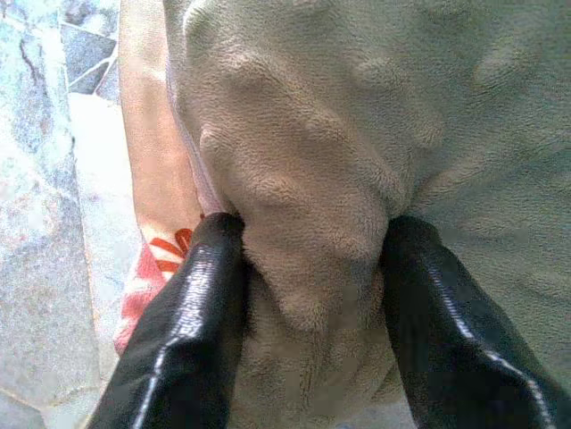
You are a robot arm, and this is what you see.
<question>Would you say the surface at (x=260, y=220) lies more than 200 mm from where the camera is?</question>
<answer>nope</answer>
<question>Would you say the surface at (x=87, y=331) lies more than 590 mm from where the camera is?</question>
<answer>nope</answer>
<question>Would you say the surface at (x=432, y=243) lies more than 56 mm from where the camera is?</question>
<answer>yep</answer>
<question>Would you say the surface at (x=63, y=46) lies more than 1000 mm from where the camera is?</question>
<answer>nope</answer>
